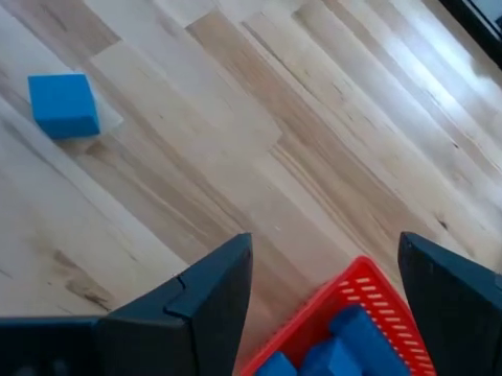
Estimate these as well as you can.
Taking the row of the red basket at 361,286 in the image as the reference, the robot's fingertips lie above it.
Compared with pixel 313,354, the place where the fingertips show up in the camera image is higher.
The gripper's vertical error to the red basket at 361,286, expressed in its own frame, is 93 mm down.
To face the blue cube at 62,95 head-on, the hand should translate 154 mm left and 37 mm up.
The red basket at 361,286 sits 143 mm from the gripper's fingertips.
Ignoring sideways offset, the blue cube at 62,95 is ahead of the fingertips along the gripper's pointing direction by 115 mm.
